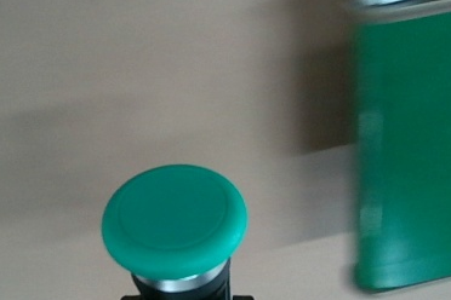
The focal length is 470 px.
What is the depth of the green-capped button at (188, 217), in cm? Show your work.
Actual size ~ 3.8 cm
Edge pixels: (103, 239), (244, 204)
Size in the image = sqrt((244 - 103)**2 + (239 - 204)**2) = 145 px
Depth = focal length * actual size / size in the image = 470 * 3.8 / 145 = 12.3 cm
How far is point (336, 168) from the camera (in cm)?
29.2
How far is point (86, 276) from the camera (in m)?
0.304
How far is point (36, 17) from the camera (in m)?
0.216
